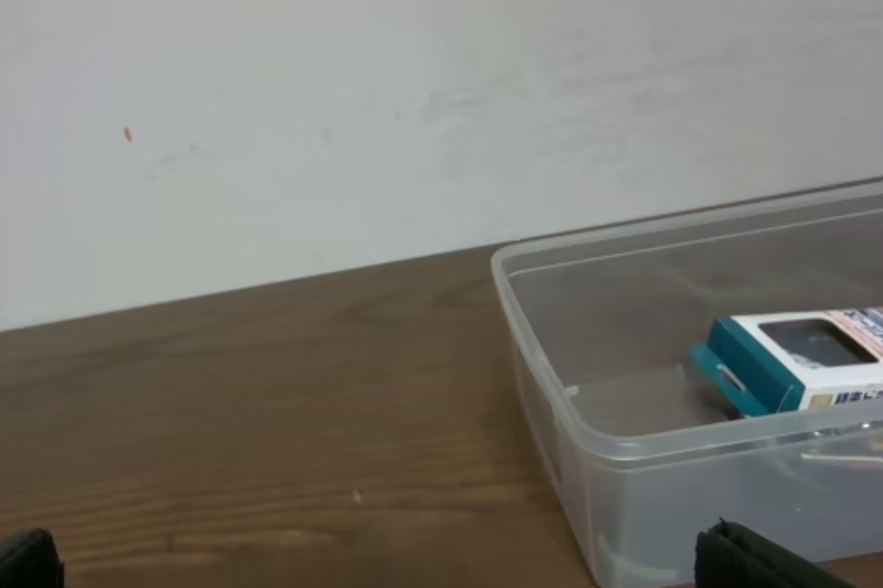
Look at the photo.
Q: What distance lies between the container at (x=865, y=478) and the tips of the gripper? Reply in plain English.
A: roughly 8.9 in
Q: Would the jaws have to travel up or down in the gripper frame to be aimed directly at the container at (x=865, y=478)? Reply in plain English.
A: It's down in the gripper's frame.
